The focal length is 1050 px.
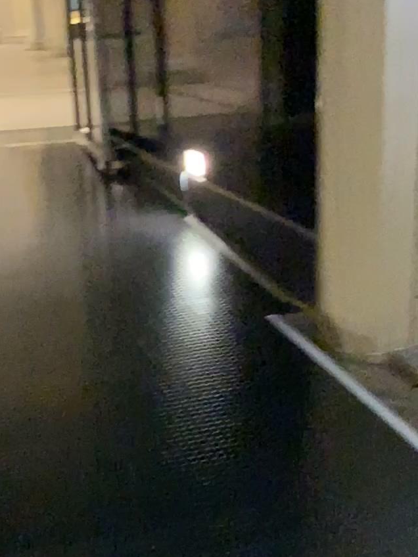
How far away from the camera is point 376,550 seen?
2.82 meters

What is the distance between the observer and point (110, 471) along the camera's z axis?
128 inches

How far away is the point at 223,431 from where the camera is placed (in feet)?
11.4

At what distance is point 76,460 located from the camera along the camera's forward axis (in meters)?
3.32

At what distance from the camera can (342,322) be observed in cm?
447

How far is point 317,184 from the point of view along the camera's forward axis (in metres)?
4.49

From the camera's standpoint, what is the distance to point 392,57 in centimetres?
412

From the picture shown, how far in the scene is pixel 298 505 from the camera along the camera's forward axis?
3.05 meters

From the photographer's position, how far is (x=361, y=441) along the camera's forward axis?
133 inches
